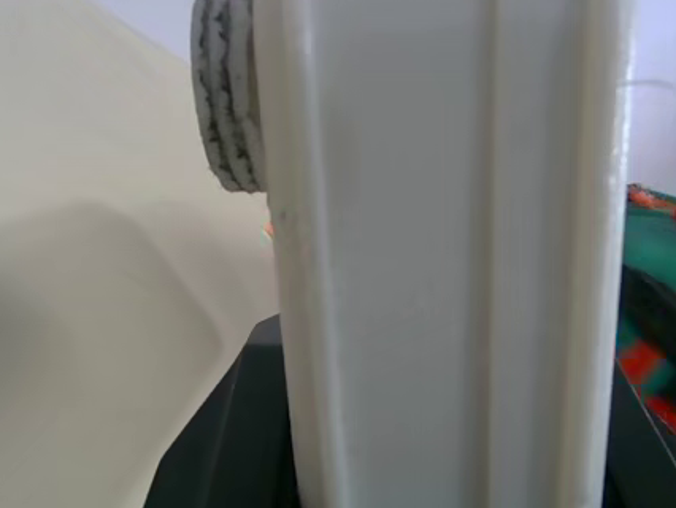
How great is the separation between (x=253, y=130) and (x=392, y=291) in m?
0.023

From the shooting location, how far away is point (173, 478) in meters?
0.061

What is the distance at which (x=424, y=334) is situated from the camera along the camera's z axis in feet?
0.186

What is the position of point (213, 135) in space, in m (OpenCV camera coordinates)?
(-0.013, -0.012, 0.067)

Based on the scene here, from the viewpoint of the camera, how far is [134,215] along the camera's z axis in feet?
0.953

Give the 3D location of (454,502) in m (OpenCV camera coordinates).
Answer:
(0.011, 0.023, 0.057)

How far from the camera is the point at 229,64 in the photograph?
64 mm

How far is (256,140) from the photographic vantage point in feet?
0.216

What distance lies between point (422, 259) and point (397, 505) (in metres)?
0.023

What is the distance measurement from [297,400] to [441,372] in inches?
0.54

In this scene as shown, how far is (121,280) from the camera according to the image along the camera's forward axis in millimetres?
250

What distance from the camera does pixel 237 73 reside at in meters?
0.064

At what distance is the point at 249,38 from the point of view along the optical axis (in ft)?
0.212

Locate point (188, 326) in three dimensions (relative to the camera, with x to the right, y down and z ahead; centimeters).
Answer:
(-6.2, 3.0, 26.1)

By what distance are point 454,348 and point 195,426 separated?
2.9 cm

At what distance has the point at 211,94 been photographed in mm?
66
